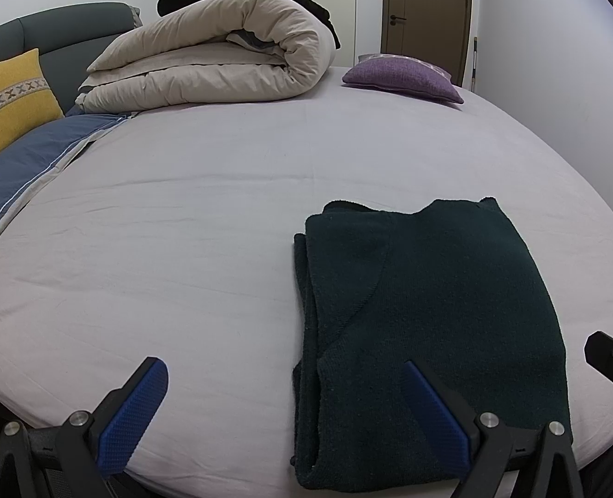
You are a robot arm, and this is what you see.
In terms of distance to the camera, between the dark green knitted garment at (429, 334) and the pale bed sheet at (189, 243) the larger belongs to the pale bed sheet.
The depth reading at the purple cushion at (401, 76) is 822 mm.
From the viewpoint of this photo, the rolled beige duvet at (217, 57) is 698 mm away.
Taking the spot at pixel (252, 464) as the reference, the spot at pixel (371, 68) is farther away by 713 mm.
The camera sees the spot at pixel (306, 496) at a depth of 130 mm.
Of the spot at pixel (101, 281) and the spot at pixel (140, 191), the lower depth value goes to the spot at pixel (101, 281).
